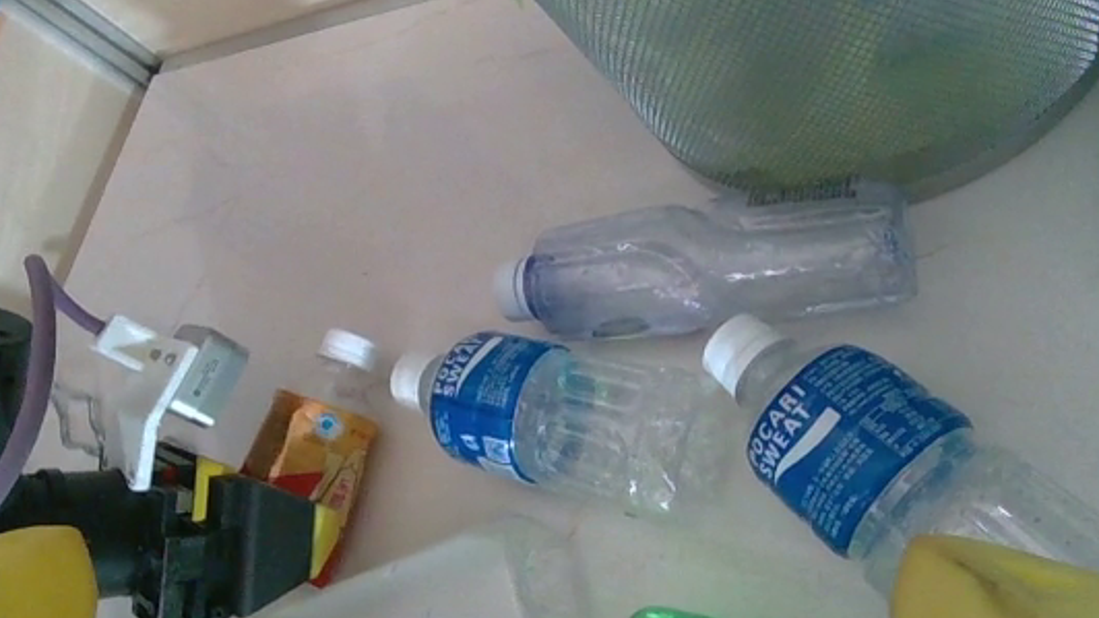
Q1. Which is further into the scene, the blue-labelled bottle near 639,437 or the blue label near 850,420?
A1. The blue-labelled bottle

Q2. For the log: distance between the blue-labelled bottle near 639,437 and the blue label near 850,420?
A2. 7.4 cm

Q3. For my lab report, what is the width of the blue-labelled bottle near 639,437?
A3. 5.7 cm

